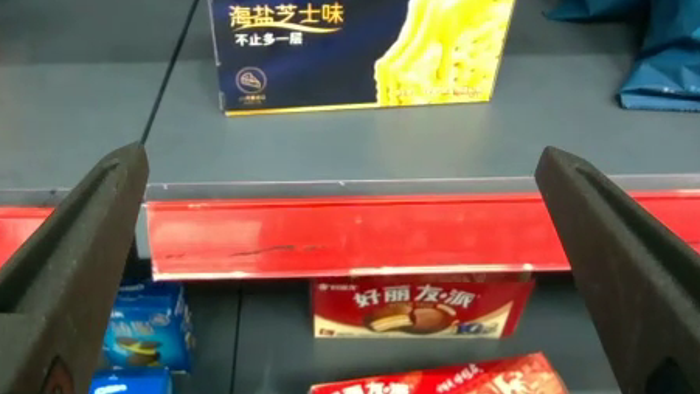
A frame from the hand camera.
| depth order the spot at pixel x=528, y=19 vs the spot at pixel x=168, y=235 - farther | spot at pixel x=528, y=19 |
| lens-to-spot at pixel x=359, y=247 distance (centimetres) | 25.1 |
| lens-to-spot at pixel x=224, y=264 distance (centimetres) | 25.0 |
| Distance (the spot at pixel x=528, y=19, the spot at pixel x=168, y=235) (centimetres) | 31.8 |
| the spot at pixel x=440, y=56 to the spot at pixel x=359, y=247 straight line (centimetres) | 11.5 |
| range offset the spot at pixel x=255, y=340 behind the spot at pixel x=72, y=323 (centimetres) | 55.0 |
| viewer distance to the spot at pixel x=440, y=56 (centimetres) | 28.1 |
